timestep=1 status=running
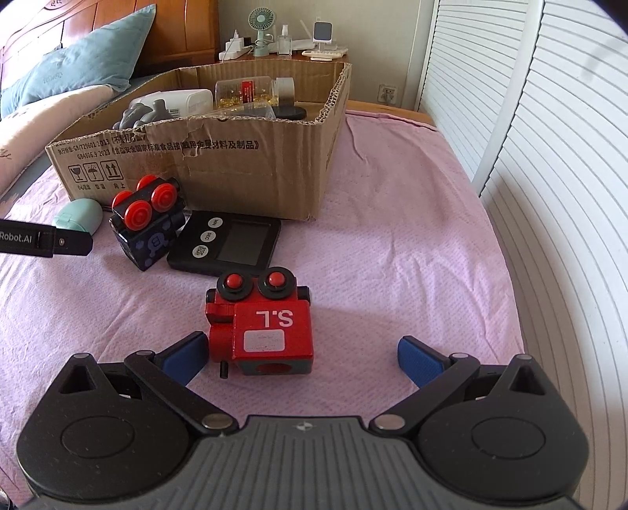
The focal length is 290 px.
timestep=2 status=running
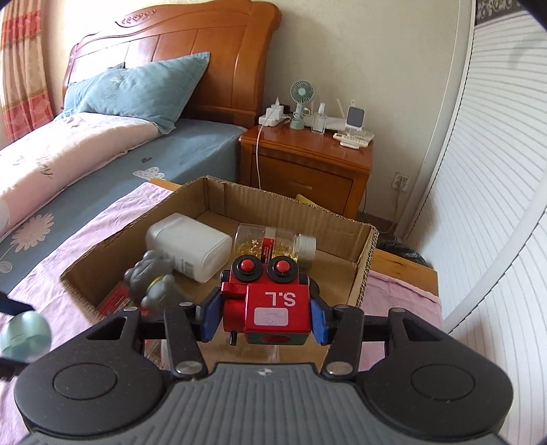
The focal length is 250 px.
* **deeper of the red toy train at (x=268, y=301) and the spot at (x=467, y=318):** the spot at (x=467, y=318)
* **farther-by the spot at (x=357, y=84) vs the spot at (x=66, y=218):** 44.2 cm
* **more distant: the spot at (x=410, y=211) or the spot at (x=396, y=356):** the spot at (x=410, y=211)
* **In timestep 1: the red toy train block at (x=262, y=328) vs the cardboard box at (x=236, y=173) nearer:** the red toy train block
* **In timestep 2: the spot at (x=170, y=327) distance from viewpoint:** 7.5 cm
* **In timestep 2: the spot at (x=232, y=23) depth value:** 81.9 cm
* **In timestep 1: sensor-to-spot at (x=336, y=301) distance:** 16.9 cm
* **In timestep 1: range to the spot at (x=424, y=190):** 24.0 cm
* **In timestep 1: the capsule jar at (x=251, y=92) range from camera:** 28.4 cm
